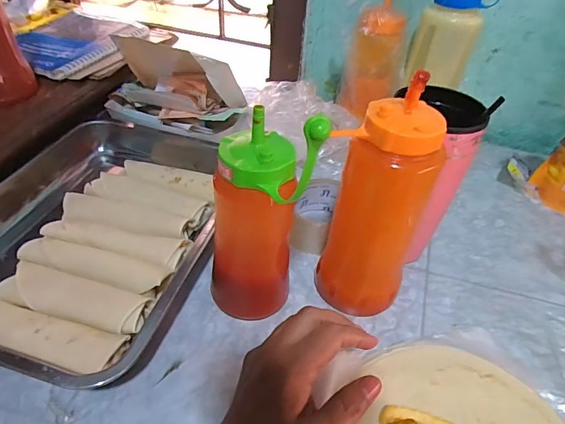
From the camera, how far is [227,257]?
36.0 centimetres

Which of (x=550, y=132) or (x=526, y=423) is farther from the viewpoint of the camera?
(x=550, y=132)

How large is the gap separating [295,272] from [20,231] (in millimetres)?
320

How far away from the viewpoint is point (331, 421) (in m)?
0.25

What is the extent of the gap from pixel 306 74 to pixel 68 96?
38.1 centimetres

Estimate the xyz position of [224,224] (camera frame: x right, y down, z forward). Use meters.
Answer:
(-0.048, 0.010, 0.343)

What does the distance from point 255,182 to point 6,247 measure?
1.081ft

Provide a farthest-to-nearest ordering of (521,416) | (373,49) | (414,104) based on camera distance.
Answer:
1. (373,49)
2. (521,416)
3. (414,104)

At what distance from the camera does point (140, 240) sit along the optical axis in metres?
0.43

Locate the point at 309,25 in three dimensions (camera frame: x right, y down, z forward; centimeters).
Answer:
(4.3, -30.5, 68.1)

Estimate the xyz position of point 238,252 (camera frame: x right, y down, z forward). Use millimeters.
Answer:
(-38, 35, 357)

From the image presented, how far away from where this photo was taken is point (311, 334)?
0.923 feet

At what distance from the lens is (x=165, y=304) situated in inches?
14.09

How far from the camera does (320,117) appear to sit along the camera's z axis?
23.1 cm

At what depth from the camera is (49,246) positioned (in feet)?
1.36

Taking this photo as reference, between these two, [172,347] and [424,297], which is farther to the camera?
[424,297]

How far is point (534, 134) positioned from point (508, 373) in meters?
0.47

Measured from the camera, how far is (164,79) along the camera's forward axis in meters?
0.62

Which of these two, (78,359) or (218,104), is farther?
(218,104)

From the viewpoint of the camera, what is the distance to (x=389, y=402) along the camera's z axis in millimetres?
337

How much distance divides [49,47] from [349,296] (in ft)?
1.85

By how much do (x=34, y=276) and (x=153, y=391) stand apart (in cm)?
16.5

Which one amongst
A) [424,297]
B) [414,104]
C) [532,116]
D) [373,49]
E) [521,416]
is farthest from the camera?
[532,116]
